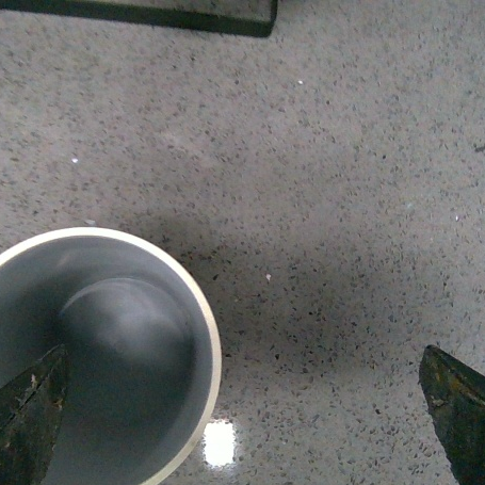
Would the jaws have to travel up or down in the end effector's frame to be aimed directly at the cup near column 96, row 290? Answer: In the gripper frame, the vertical direction toward the cup near column 96, row 290 is down.
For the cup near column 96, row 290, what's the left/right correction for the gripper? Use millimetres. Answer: 62 millimetres left to line up with the cup near column 96, row 290.
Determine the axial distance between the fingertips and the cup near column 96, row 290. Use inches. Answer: I'd say 4.1 inches.
